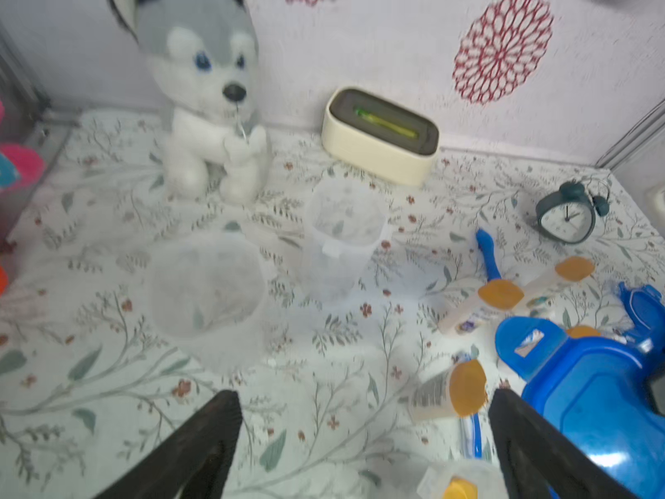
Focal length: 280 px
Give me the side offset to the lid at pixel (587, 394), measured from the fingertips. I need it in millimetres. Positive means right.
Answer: 102
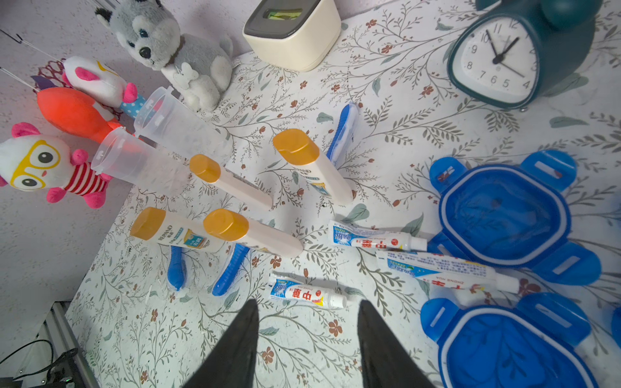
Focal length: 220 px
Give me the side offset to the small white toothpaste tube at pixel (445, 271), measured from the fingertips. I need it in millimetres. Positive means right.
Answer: 116
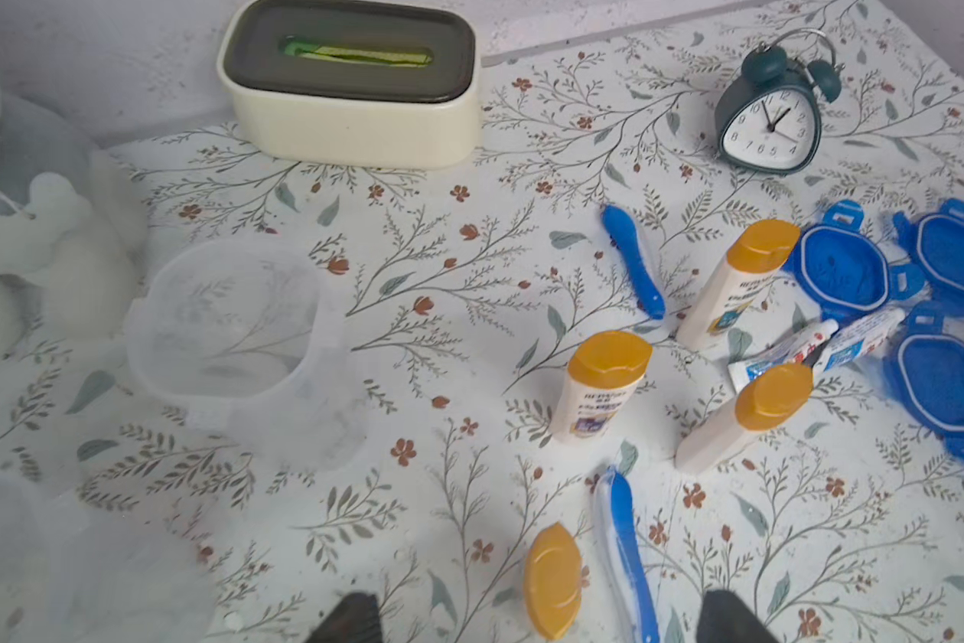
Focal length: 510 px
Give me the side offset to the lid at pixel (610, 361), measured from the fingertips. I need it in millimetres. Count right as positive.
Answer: 30
